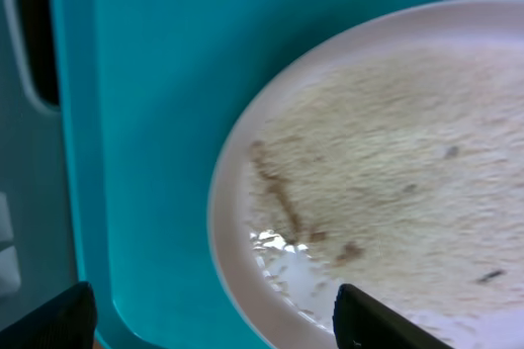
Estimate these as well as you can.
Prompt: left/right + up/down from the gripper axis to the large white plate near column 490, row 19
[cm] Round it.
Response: 10cm right and 8cm up

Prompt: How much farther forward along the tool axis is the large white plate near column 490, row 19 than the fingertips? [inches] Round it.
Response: Approximately 2in

